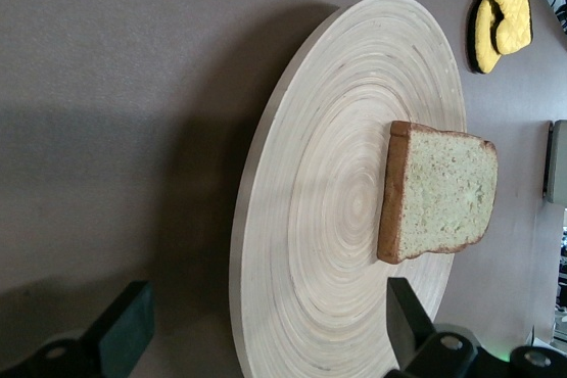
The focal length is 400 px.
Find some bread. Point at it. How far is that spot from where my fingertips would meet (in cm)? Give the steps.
Where the fingertips would meet: pixel (271, 286), depth ≈ 16.4 cm
Bread: pixel (441, 173), depth ≈ 34.7 cm
Ahead = object depth − fingertip depth = 34.7 − 16.4 = 18.3 cm
Right of the fingertips ≈ 13.8 cm
Down from the fingertips ≈ -3.1 cm
Straight-line distance = √(ahead² + right² + down²) = √(18.3² + 13.8² + (-3.1)²) = 23.1 cm
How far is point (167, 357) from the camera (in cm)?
19.6
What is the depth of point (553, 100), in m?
1.183
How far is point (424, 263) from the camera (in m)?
0.373
